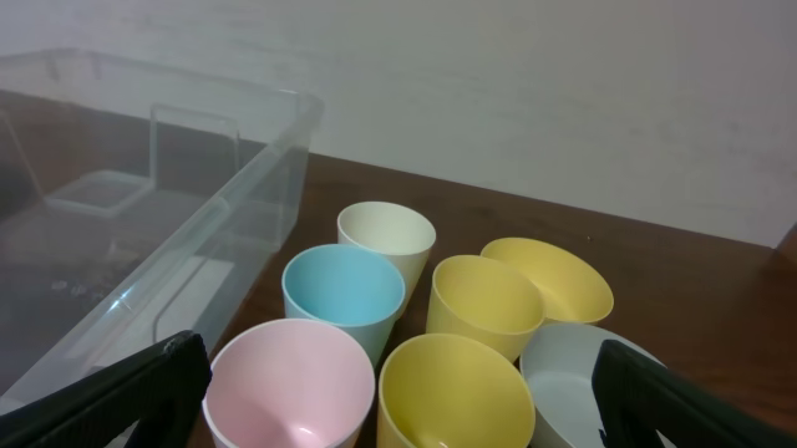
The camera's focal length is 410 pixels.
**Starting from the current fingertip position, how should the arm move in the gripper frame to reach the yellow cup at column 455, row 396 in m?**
right 0.035 meters / down 0.123 meters / forward 0.104 meters

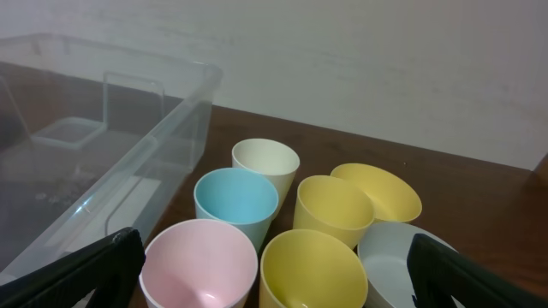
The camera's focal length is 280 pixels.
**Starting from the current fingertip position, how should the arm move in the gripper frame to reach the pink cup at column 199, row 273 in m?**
left 0.063 meters / down 0.122 meters / forward 0.102 meters

